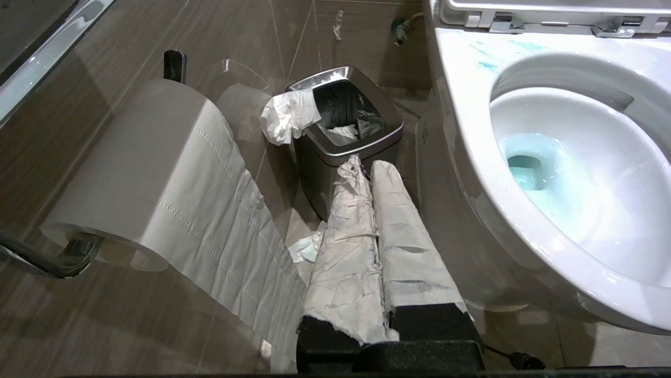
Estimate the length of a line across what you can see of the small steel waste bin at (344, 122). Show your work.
Real size ≈ 21.5 cm
Edge pixels: (297, 161), (382, 92)
Size in pixels = √((382 − 297)² + (161 − 92)²) = 109 px
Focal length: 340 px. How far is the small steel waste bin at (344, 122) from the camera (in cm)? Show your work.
Distance = focal length × real size / size in pixels = 340 × 21.5 / 109 = 67.1 cm
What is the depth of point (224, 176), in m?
0.243
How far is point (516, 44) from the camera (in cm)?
55.1
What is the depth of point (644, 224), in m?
0.481
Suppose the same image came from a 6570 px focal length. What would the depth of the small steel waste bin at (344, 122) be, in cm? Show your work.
Distance = focal length × real size / size in pixels = 6570 × 21.5 / 109 = 1295.9 cm
